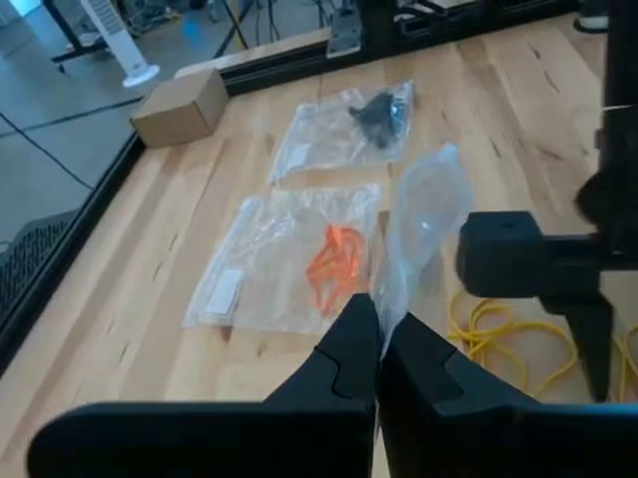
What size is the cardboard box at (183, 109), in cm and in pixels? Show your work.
Physical size: about 13.6 cm
Endpoints: (135, 126), (226, 95)
Size in the image = sqrt((226 - 135)^2 + (126 - 95)^2) = 96 px
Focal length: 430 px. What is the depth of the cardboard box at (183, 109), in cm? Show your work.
Distance from the camera = focal length * physical size / size in the image = 430 * 13.6 / 96 = 60.9 cm
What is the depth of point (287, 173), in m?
0.481
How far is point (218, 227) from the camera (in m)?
0.449
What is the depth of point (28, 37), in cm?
451.9
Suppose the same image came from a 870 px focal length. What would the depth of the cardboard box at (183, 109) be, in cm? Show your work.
Distance from the camera = focal length * physical size / size in the image = 870 * 13.6 / 96 = 123.2 cm
